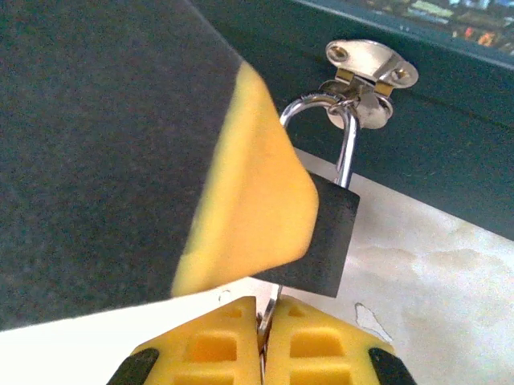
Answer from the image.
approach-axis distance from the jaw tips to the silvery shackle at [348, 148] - 12 millimetres
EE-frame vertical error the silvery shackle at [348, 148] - up by 47 millimetres
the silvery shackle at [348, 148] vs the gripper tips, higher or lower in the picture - higher
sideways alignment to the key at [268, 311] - right by 2 millimetres
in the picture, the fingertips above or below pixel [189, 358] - above
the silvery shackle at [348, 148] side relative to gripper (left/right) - right
